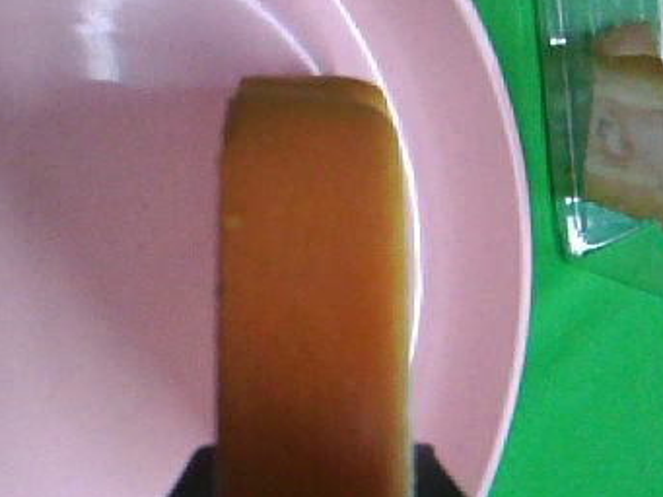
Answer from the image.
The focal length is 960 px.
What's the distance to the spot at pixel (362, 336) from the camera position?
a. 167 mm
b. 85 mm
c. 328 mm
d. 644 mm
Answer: b
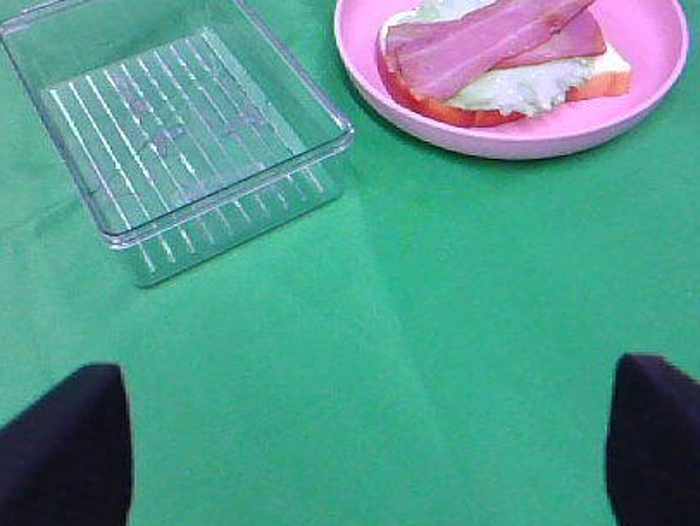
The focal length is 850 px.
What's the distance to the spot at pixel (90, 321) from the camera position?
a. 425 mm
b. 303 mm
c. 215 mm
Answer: a
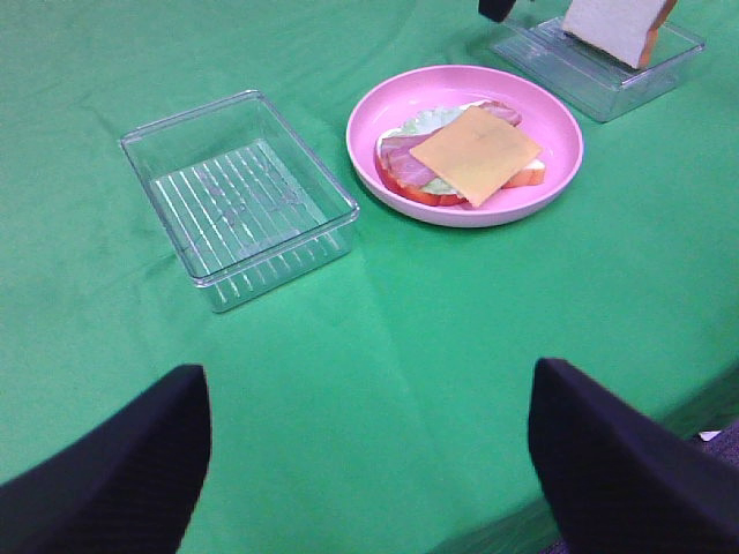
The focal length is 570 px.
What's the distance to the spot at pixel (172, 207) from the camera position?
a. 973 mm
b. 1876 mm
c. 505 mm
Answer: c
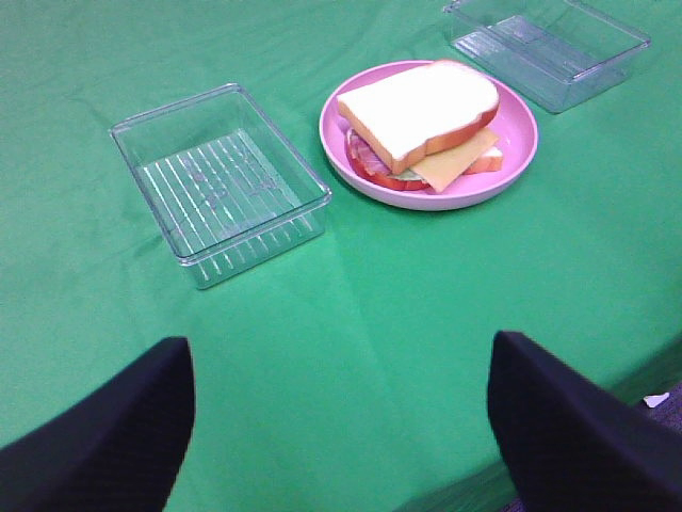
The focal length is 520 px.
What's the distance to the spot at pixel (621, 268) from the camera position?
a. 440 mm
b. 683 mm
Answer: a
